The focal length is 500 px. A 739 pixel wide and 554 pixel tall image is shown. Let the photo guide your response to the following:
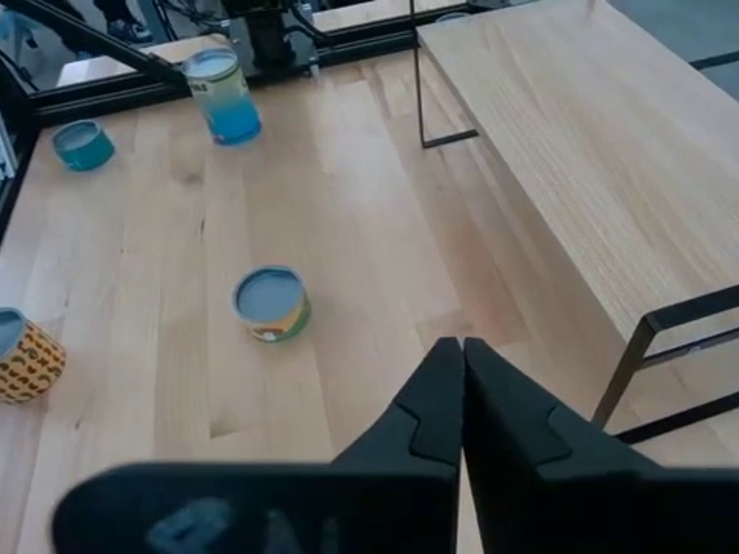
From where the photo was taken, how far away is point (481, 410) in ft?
0.264

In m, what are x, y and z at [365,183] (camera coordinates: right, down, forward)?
(-0.003, -0.110, 0.587)

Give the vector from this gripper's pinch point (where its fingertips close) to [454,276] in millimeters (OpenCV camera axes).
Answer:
(65, -19, 375)

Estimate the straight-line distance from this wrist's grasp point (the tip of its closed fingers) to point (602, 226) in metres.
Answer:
0.241

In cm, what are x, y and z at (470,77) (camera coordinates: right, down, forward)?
(9.0, -17.7, 43.1)

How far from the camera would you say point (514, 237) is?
503 millimetres

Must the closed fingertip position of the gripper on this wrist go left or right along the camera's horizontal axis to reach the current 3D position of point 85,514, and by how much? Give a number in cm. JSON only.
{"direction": "left", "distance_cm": 3.9}

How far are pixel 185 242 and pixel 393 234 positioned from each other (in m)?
0.232

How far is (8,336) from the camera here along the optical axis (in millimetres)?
444

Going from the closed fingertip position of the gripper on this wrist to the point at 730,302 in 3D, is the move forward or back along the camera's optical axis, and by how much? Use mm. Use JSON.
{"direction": "forward", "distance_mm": 120}

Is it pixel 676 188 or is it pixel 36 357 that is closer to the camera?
pixel 676 188

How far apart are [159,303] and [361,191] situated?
0.807 ft

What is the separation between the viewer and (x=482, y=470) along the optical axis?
82 mm

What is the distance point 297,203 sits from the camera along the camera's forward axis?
579mm

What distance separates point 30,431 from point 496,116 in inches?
18.68

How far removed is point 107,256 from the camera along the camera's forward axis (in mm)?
568

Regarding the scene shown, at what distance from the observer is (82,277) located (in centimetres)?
55.3

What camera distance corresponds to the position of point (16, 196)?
2.166ft

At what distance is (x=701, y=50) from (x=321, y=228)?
264.6cm

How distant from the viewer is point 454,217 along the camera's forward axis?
0.533m

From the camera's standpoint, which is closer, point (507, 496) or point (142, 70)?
point (507, 496)

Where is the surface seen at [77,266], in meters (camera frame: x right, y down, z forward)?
(-0.317, -0.011, 0.564)

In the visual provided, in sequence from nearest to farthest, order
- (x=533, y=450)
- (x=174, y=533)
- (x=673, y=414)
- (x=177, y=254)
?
1. (x=174, y=533)
2. (x=533, y=450)
3. (x=673, y=414)
4. (x=177, y=254)

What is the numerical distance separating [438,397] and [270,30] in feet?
2.481

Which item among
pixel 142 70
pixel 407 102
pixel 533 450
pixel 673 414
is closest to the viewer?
pixel 533 450

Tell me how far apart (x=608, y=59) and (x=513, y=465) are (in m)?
0.461

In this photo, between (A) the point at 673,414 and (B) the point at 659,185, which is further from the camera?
(A) the point at 673,414
